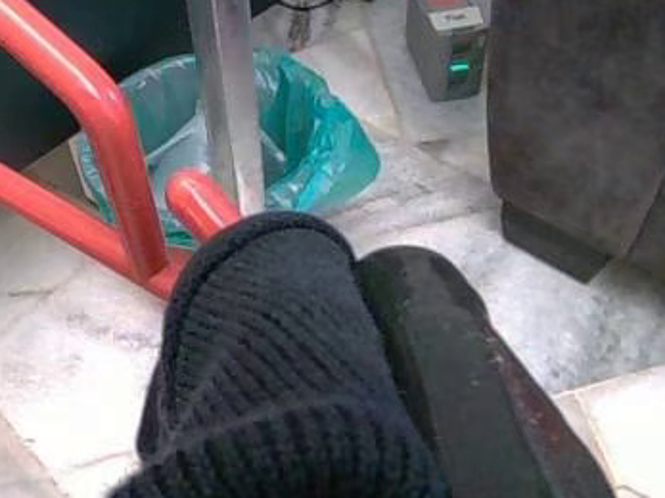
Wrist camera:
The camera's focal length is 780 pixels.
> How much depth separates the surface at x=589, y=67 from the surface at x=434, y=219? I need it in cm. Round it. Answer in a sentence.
The depth of the surface at x=434, y=219 exceeds that of the surface at x=589, y=67 by 28 cm.
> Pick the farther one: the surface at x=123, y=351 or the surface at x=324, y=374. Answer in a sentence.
Looking at the surface at x=123, y=351 and the surface at x=324, y=374, the one further back is the surface at x=123, y=351.
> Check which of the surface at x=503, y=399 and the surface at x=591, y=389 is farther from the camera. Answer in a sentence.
Comparing how far the surface at x=503, y=399 and the surface at x=591, y=389 are from the camera, the farther is the surface at x=591, y=389.
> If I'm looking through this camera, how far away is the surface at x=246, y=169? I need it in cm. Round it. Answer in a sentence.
The distance from the camera to the surface at x=246, y=169 is 43 cm.
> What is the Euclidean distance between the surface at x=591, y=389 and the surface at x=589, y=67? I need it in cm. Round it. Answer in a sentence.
The surface at x=589, y=67 lies at a distance from the surface at x=591, y=389 of about 35 cm.
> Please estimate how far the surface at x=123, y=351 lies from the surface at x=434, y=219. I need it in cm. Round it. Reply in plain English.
Straight-line distance, the surface at x=123, y=351 to the surface at x=434, y=219: 44 cm.
